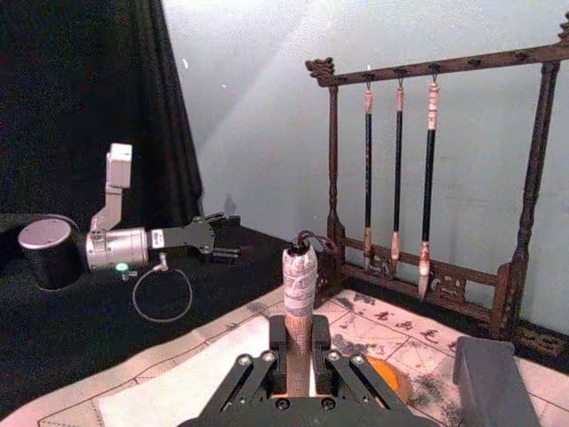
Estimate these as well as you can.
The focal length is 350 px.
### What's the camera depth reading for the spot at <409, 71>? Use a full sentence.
In this image, the depth of the spot at <409, 71> is roughly 0.404 m.

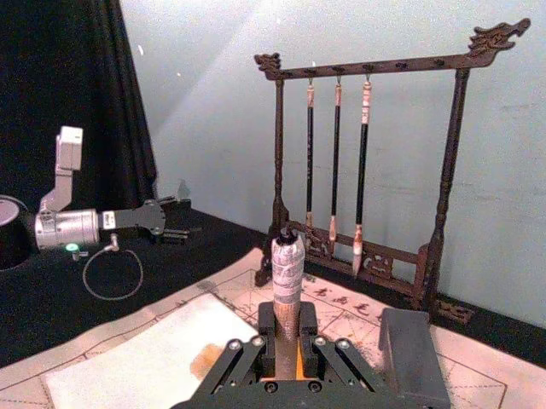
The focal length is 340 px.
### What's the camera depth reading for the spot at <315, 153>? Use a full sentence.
In this image, the depth of the spot at <315, 153> is roughly 0.647 m.

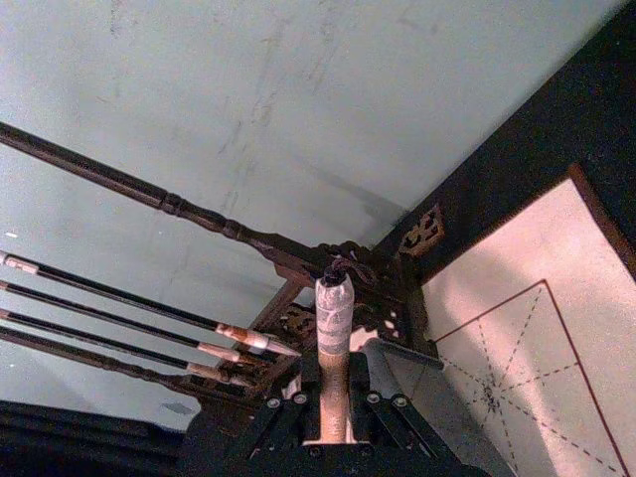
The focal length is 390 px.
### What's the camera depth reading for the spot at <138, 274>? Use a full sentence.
In this image, the depth of the spot at <138, 274> is roughly 0.500 m.

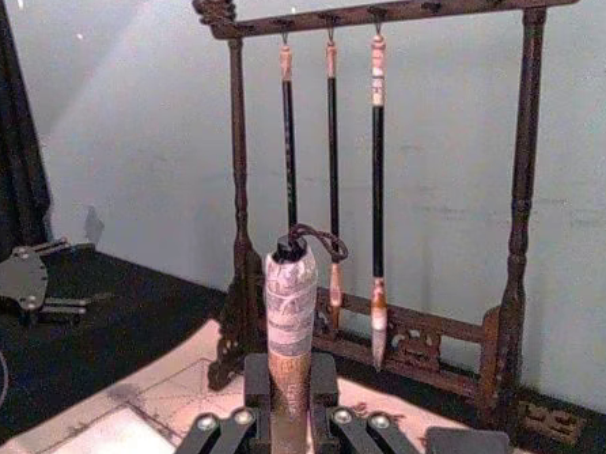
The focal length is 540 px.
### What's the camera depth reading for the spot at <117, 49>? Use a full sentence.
In this image, the depth of the spot at <117, 49> is roughly 0.773 m.

